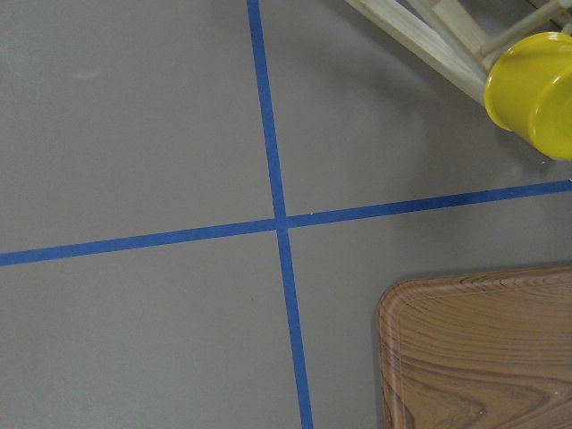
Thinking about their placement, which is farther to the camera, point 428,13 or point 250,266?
point 250,266

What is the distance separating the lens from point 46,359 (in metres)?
0.346

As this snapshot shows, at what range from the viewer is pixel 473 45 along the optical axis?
307mm

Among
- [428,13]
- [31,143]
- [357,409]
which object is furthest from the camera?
[357,409]

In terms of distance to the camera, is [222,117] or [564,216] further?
[564,216]

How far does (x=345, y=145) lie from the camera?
35.5cm

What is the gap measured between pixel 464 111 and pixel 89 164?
32.1cm

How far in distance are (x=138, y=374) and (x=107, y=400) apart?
3.4cm

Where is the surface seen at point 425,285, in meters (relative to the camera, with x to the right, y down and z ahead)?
(0.119, 0.059, 0.353)

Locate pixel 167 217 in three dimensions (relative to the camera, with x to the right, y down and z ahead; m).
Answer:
(-0.099, 0.001, 0.347)

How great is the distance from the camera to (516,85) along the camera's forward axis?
0.288 metres

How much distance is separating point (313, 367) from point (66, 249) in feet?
0.758

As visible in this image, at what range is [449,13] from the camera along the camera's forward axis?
29.7 centimetres

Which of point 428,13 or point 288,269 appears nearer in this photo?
point 428,13

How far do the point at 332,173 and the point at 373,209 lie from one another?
47mm

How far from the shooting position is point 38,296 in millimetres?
343

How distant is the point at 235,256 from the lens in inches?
13.89

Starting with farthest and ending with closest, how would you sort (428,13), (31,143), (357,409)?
(357,409) > (31,143) > (428,13)

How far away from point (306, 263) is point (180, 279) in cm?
10.7

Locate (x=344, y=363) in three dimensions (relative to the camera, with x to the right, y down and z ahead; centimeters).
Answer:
(5.1, 12.9, 36.3)

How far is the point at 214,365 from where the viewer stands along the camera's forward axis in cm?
35.6

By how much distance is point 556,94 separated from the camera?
0.262m

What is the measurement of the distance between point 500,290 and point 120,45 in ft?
1.239
